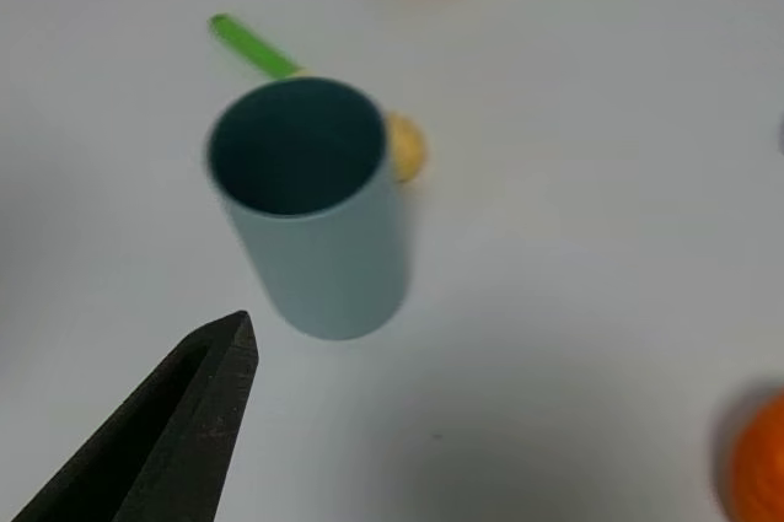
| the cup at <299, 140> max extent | 11.8 centimeters |
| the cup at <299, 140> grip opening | 6.6 centimeters |
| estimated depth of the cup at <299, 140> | 36.1 centimeters |
